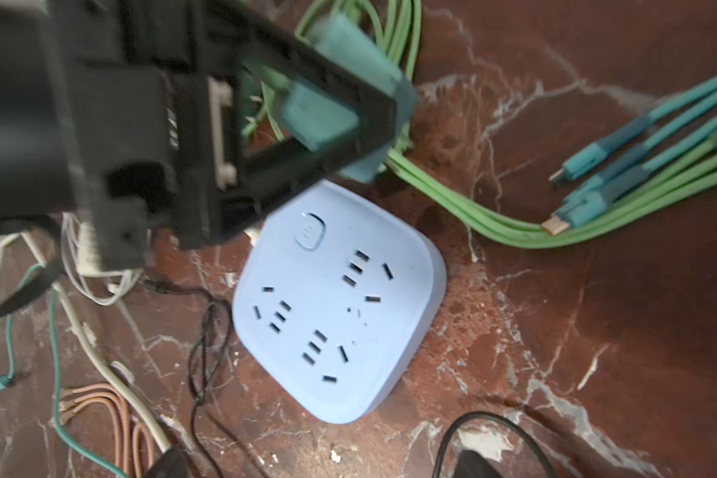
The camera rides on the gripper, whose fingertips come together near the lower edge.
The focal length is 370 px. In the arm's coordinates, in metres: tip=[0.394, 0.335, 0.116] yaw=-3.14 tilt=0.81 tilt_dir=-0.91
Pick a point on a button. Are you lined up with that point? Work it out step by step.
Button: at (313, 227)
Going straight down, the gripper lands at: (427, 391)
Offset right in the picture ≈ -0.046 m
Offset up in the picture ≈ 0.076 m
Picture right, in the arm's axes = (cos(yaw), sin(yaw)) = (cos(-3.14), sin(-3.14)) = (-1.000, -0.002)
Picture up, in the arm's axes = (-sin(yaw), cos(yaw)) = (0.002, -1.000)
Move = offset right × picture right + offset up × picture up = -0.046 × (-1.000, -0.002) + 0.076 × (0.002, -1.000) = (0.046, -0.076) m
Target = tip + move = (0.394, 0.335) + (0.046, -0.076) = (0.440, 0.259) m
Length of the move = √(0.046² + (-0.076)²) = 0.089 m
Lined up (within 0.02 m)? 0.089 ≥ 0.02, so no
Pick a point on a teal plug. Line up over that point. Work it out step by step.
Teal plug: at (345, 38)
Going straight down, the gripper lands at: (427, 391)
Offset right in the picture ≈ -0.006 m
Offset up in the picture ≈ 0.134 m
Picture right, in the arm's axes = (cos(yaw), sin(yaw)) = (cos(-3.14), sin(-3.14)) = (-1.000, -0.002)
Picture up, in the arm's axes = (-sin(yaw), cos(yaw)) = (0.002, -1.000)
Move = offset right × picture right + offset up × picture up = -0.006 × (-1.000, -0.002) + 0.134 × (0.002, -1.000) = (0.006, -0.134) m
Target = tip + move = (0.394, 0.335) + (0.006, -0.134) = (0.400, 0.201) m
Length of the move = √(0.006² + (-0.134)²) = 0.134 m
Already lined up (within 0.02 m)? 0.134 ≥ 0.02, so no
